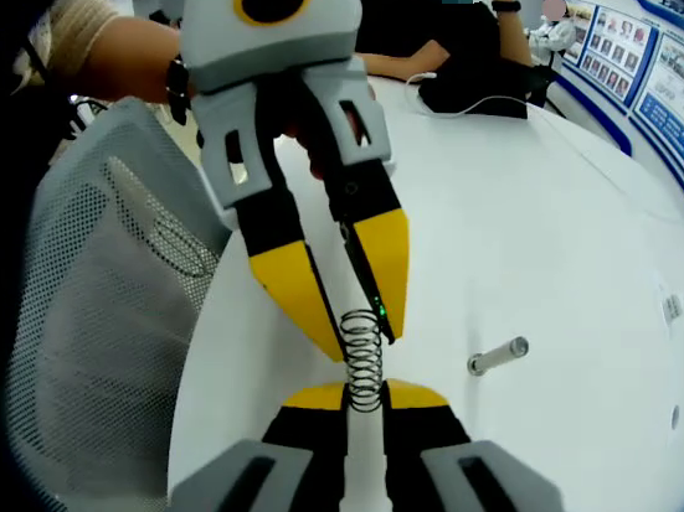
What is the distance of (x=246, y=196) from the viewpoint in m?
0.090

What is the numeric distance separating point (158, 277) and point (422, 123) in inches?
15.41

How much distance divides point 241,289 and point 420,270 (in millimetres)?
144

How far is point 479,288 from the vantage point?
191 millimetres

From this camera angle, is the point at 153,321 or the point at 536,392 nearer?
the point at 536,392

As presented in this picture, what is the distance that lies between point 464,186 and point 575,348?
0.668ft

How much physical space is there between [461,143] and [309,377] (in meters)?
0.327

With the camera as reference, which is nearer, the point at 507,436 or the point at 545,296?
the point at 507,436

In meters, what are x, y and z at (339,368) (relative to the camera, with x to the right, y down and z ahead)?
(-0.003, 0.076, 0.165)

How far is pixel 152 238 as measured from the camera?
230 mm

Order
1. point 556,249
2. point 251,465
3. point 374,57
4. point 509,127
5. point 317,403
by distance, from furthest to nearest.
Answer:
1. point 374,57
2. point 509,127
3. point 556,249
4. point 317,403
5. point 251,465

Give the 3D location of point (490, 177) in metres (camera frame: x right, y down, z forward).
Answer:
(0.174, -0.094, 0.264)

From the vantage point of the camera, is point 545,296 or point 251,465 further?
point 545,296

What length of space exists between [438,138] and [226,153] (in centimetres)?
30.0

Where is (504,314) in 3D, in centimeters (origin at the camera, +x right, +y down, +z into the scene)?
(12.9, 4.7, 17.7)

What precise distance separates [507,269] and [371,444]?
180 millimetres

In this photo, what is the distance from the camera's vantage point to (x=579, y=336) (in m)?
0.156

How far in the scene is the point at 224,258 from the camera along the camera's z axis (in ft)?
0.707

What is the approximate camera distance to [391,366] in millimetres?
164

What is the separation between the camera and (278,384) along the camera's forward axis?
15.9 centimetres

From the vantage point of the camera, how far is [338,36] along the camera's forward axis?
8.3 centimetres

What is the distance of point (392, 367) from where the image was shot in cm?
16.3

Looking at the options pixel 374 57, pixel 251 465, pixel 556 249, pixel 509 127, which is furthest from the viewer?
pixel 374 57
